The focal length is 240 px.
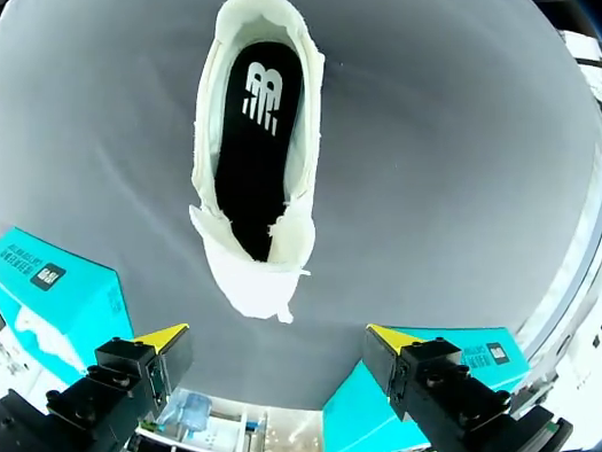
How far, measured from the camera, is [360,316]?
31.8 centimetres

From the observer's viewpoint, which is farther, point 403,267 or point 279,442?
point 279,442

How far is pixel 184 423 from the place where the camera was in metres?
1.503

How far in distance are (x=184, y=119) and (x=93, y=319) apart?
0.284m

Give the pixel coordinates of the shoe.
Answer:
(257, 248)

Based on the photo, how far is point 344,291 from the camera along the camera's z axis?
29.9 centimetres

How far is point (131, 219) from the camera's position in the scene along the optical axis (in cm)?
24.9

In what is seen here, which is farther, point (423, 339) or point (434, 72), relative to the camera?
point (423, 339)

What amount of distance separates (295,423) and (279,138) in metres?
3.006

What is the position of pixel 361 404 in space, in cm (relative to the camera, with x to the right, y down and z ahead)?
(10.4, 27.8, 29.9)

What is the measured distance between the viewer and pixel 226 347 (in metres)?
0.343

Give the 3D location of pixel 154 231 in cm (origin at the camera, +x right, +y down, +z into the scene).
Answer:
(-17.8, 0.5, 25.7)

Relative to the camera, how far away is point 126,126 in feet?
0.667

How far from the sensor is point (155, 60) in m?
0.176

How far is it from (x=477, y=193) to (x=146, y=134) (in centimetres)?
39.7

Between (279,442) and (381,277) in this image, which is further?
(279,442)

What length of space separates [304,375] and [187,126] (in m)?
0.425

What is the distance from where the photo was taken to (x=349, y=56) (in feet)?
0.622
